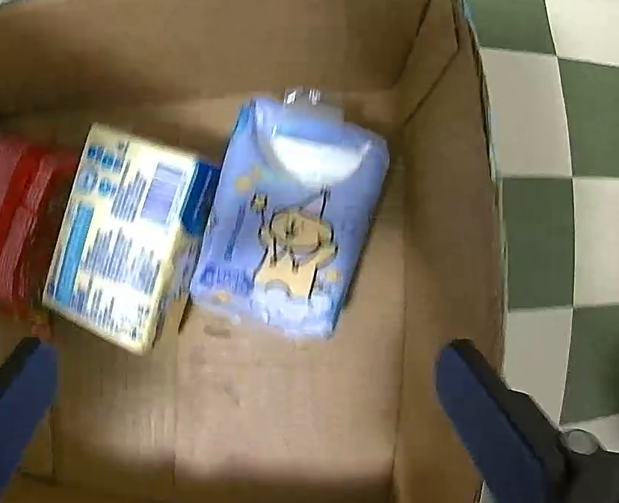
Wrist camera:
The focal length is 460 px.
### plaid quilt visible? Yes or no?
No

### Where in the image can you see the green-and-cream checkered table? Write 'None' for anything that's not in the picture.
[615, 122]

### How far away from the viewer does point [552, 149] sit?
9.2 in

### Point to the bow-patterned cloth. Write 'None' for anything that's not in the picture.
None

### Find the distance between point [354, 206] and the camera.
7.8 in

